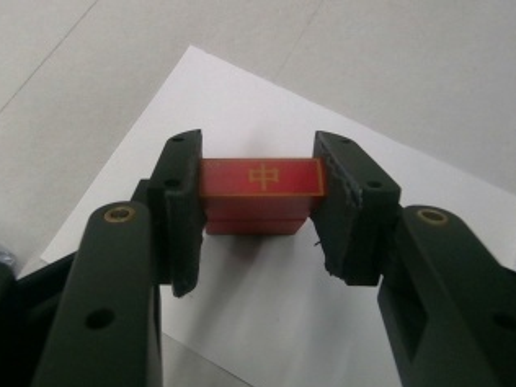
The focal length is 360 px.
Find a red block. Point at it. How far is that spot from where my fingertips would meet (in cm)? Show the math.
Where the fingertips would meet: at (249, 180), depth ≈ 10.8 cm
Red block: at (260, 193), depth ≈ 8.1 cm
Ahead = object depth - fingertip depth = 8.1 - 10.8 = -2.7 cm
Right of the fingertips ≈ 0.1 cm
Down from the fingertips ≈ 0.4 cm
Total distance = √(ahead² + right² + down²) = √((-2.7)² + 0.1² + 0.4²) = 2.7 cm
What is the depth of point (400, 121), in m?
0.144
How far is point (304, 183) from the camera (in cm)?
8.4
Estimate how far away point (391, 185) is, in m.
0.077
